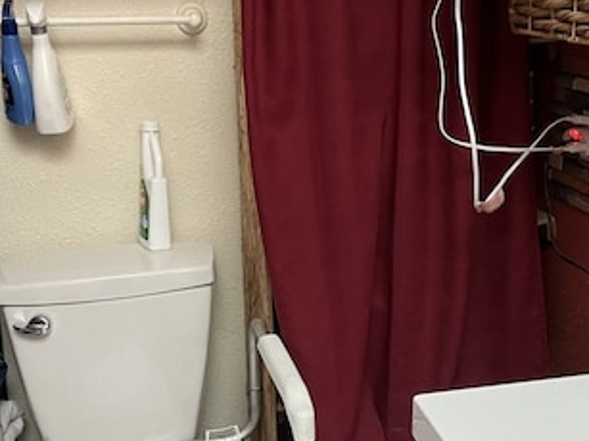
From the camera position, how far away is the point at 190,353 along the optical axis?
1.91 m

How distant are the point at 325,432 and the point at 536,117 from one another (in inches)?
30.5

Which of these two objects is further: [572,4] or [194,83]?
[194,83]

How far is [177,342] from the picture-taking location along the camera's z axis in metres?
1.89

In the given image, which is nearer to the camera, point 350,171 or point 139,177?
point 350,171

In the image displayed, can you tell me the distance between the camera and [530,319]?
1.84 metres

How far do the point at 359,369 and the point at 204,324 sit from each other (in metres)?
0.36

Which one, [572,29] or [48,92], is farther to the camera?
[48,92]

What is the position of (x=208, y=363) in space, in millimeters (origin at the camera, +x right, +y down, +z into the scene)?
(-199, 330, 2144)

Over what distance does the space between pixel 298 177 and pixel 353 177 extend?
11 cm

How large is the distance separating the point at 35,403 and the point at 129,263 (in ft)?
1.10

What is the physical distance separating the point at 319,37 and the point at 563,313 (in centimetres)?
76

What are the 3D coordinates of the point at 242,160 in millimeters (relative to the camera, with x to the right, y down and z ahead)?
(-106, -124, 1907)

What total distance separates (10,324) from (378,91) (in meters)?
0.84

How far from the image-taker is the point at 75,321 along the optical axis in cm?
183

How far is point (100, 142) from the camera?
199 cm

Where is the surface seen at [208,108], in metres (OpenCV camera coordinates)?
(-0.19, -0.24, 2.01)

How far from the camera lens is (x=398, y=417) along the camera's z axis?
179 centimetres

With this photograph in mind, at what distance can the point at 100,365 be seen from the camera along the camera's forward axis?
1.87 m

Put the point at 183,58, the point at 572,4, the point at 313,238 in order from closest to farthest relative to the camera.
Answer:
the point at 572,4, the point at 313,238, the point at 183,58

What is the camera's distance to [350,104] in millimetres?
1637

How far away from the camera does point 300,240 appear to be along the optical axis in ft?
5.41

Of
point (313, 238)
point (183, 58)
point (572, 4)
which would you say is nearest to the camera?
point (572, 4)
